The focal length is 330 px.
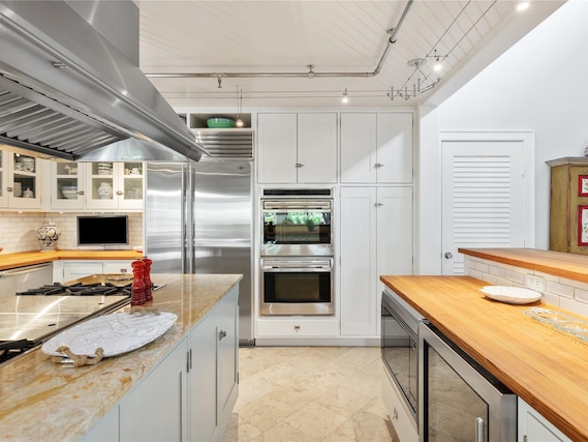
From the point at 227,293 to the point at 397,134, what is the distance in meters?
2.54

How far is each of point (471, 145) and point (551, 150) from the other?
0.92 meters

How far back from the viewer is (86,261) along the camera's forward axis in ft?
12.3

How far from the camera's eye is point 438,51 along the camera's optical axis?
7.84 feet

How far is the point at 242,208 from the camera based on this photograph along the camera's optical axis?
352cm

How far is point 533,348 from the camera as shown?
109cm

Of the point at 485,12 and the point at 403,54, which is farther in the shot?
the point at 403,54

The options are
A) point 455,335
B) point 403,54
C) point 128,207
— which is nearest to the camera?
point 455,335

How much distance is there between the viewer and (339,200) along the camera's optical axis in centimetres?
357

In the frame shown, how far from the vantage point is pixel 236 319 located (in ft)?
7.72

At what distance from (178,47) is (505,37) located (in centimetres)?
220

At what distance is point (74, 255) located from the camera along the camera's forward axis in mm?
3751

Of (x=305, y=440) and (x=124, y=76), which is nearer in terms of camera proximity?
(x=124, y=76)

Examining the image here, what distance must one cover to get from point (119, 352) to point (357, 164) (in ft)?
9.84

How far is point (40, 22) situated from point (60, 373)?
36.4 inches

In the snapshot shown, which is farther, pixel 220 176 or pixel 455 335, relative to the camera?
pixel 220 176

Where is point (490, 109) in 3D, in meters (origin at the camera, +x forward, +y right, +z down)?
(3.60, 2.16, -1.23)

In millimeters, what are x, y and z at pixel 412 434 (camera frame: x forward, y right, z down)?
(1628, 591, 1058)

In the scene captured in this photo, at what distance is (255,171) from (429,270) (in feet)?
6.97

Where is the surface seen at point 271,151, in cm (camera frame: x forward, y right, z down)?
(357, -24, -75)

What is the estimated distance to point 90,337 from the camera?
1.09 meters

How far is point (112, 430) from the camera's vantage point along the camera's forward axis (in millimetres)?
870

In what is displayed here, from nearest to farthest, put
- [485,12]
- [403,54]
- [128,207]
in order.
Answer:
[485,12] → [403,54] → [128,207]
